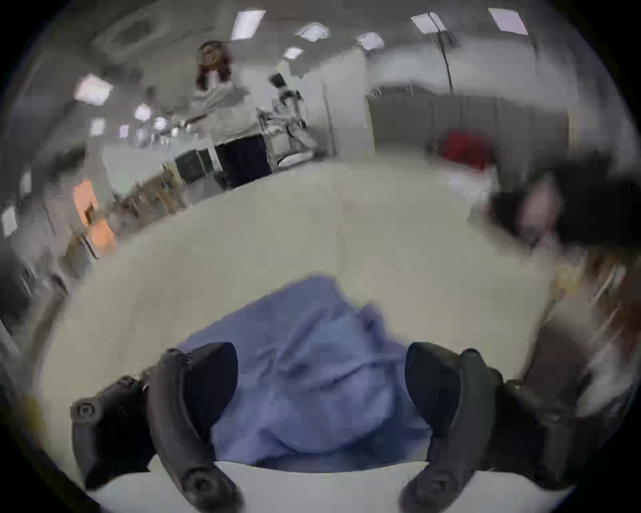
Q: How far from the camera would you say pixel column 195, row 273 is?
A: 309 mm.
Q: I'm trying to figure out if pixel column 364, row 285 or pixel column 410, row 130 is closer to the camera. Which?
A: Pixel column 364, row 285.
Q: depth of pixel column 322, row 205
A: 539 mm.
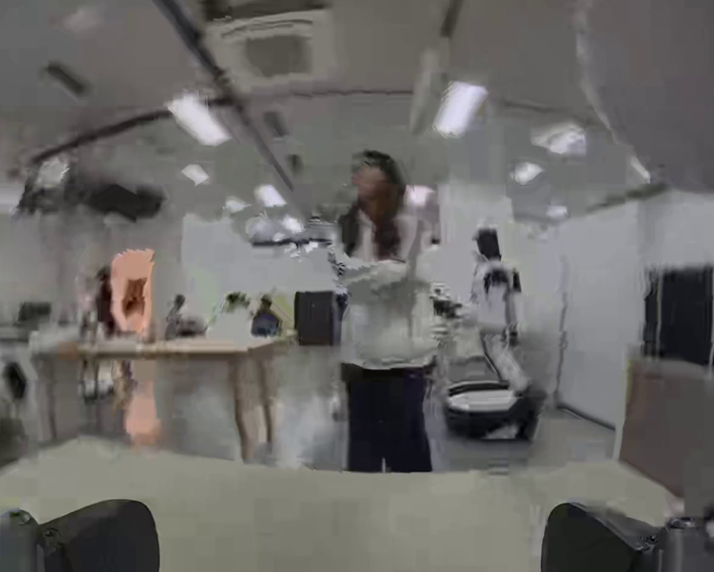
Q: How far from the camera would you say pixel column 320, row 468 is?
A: 1919 mm.
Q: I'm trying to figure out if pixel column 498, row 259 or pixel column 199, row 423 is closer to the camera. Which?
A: Pixel column 498, row 259.
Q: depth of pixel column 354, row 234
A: 1376 mm.
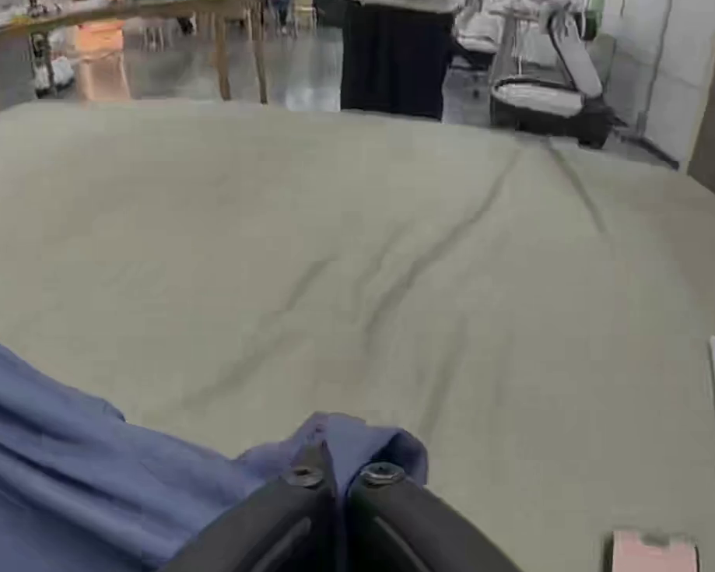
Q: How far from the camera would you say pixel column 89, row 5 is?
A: 1631 mm.
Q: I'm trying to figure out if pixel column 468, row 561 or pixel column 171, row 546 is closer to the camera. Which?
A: Pixel column 468, row 561.
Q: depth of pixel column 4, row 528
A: 178 mm.
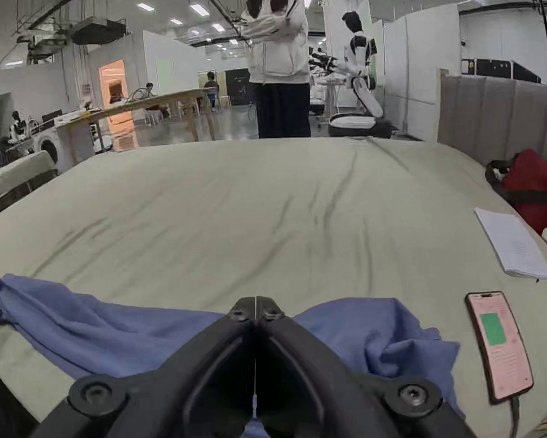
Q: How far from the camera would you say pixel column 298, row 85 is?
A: 1182 mm.
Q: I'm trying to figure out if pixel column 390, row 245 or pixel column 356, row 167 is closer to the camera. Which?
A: Pixel column 390, row 245.
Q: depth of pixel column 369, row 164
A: 686 mm.
